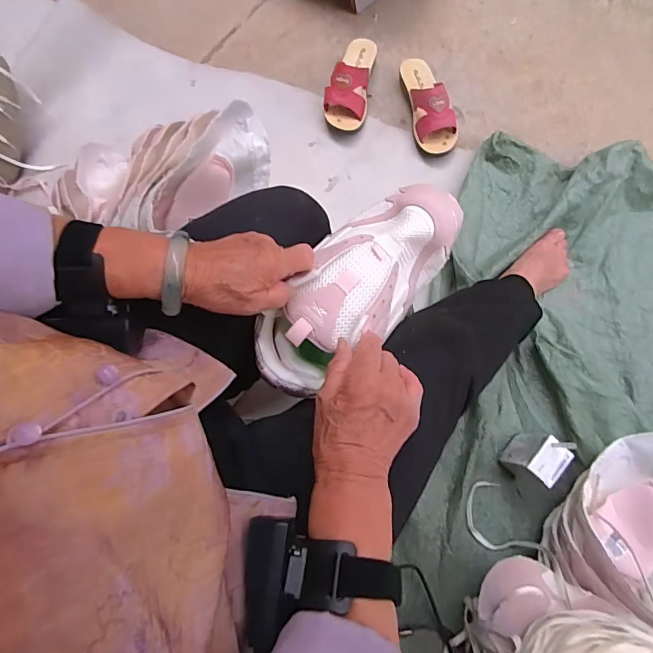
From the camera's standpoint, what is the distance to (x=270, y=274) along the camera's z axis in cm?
35.6

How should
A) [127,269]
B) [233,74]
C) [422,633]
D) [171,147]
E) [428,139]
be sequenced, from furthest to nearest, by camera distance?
1. [233,74]
2. [428,139]
3. [422,633]
4. [171,147]
5. [127,269]

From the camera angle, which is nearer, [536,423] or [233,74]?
[536,423]

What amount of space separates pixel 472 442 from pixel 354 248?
0.425 m

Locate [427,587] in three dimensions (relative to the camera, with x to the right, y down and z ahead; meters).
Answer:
(0.150, 0.372, 0.668)

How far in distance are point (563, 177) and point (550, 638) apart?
69.7cm

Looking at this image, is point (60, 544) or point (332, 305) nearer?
point (60, 544)

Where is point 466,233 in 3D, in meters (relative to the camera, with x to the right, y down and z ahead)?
(0.247, -0.166, 0.729)

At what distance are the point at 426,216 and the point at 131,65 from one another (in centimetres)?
86.1

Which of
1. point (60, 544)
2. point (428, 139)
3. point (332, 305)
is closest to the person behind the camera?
point (60, 544)

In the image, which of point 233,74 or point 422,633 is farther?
point 233,74

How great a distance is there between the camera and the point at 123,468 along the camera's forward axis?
9.53 inches

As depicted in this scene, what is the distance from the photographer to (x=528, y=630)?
493 mm

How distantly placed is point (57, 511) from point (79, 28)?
1137 mm

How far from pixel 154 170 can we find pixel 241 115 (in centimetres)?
13.9

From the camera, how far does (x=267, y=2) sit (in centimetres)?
95.2

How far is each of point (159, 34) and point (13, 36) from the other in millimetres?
325

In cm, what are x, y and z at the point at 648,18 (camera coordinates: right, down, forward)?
(70.9, -67.8, 82.7)

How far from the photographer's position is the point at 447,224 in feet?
1.392

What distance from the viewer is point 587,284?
73.5cm

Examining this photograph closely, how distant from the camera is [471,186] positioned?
0.768 metres

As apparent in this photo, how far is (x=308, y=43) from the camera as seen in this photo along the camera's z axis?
937 millimetres

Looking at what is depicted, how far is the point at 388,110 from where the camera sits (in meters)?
0.862
